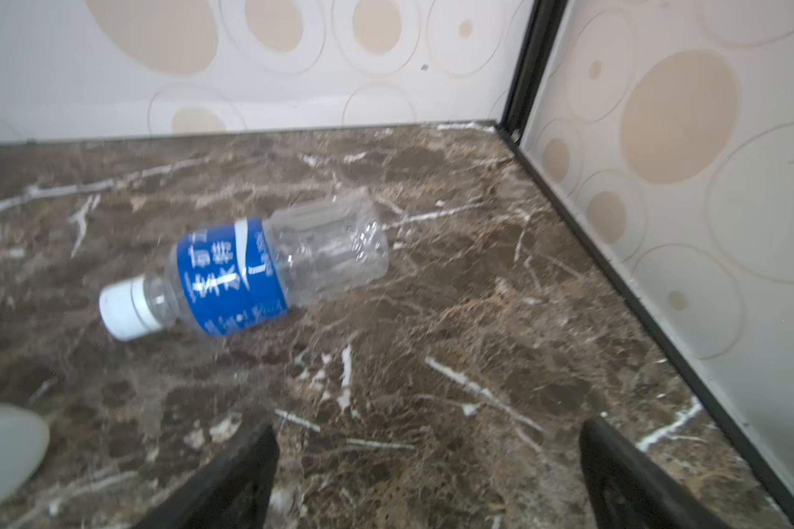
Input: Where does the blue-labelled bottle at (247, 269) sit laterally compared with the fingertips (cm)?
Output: 10.4 cm to the left or so.
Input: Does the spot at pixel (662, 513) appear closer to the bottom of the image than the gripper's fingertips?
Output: Yes.
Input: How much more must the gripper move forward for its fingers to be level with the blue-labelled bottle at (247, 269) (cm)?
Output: That'd be 10.0 cm.
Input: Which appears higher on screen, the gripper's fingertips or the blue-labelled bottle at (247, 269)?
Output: The blue-labelled bottle at (247, 269) is higher in the shot.
